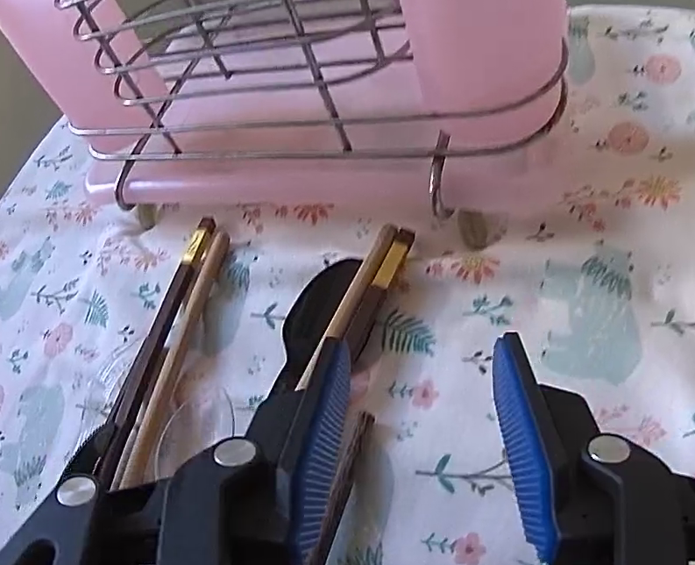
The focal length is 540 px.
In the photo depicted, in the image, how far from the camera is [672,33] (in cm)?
24.1

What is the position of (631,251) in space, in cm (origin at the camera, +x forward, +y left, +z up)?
(19.8, -11.5, 1.1)

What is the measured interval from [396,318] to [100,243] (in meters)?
0.192

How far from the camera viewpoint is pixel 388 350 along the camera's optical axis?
209mm

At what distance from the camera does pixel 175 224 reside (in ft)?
0.949

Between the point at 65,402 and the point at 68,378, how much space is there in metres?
0.013

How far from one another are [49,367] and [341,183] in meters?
0.184

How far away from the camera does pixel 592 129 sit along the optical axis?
0.238 meters

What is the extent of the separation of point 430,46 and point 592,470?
0.472 feet

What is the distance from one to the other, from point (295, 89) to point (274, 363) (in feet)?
0.445

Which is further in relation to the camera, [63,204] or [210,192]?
[63,204]

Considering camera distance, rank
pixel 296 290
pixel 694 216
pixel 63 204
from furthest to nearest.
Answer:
pixel 63 204 → pixel 296 290 → pixel 694 216

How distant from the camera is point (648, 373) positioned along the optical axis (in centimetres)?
16.7

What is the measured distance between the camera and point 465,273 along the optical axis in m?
0.216

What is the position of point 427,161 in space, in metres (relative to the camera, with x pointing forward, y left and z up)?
(0.209, -0.031, 0.048)

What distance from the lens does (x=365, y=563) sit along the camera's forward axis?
0.161 m

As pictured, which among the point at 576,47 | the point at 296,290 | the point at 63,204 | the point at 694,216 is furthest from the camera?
the point at 63,204

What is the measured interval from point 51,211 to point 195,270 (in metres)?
0.157

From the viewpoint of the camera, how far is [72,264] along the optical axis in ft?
1.000

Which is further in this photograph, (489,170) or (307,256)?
(307,256)

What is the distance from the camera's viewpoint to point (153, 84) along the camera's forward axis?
27.7 cm

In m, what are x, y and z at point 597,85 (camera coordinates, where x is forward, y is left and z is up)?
(0.251, -0.131, 0.103)

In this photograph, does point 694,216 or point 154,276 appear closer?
point 694,216
